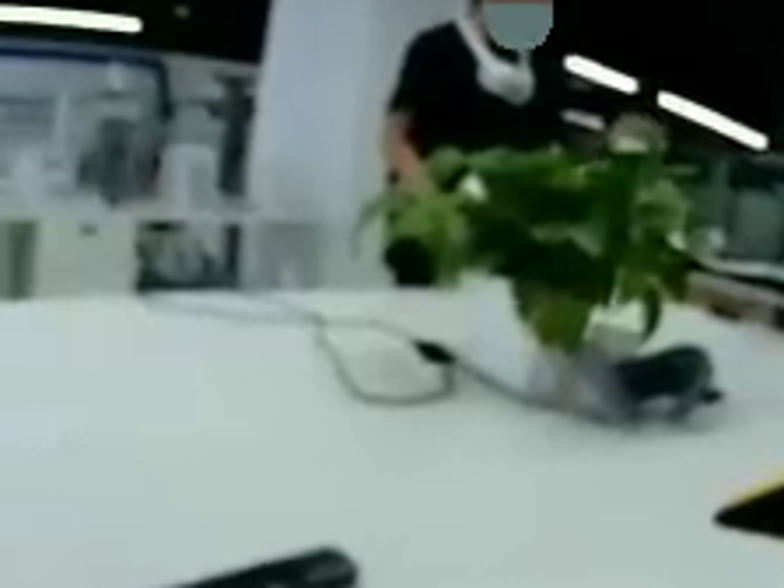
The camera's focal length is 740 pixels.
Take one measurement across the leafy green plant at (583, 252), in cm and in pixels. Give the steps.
Real span ≈ 29.1 cm
Edges: (425, 252), (684, 252)
Span in pixels = 684 − 425 = 259 px
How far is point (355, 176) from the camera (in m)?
3.041
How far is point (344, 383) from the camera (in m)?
0.830
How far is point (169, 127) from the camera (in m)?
3.816
